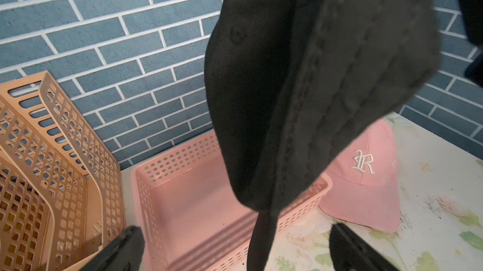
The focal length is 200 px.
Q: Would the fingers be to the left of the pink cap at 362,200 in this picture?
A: Yes.
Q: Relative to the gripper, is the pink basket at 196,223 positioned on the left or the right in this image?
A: Left.
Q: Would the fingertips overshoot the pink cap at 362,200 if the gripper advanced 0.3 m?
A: Yes.
